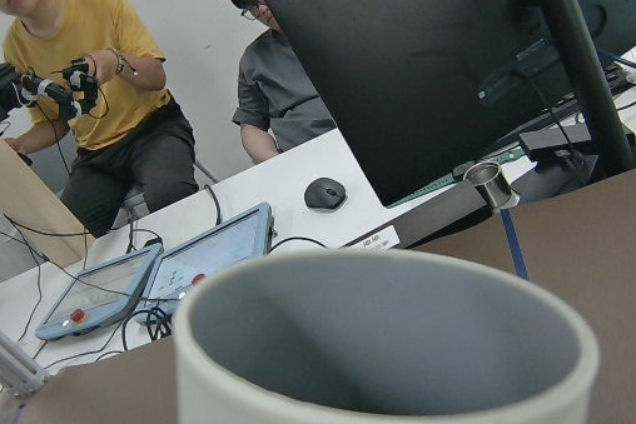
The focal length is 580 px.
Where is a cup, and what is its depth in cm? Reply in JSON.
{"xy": [341, 370], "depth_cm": 15.9}
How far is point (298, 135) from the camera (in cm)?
171.8
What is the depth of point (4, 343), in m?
0.909
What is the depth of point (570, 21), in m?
0.630
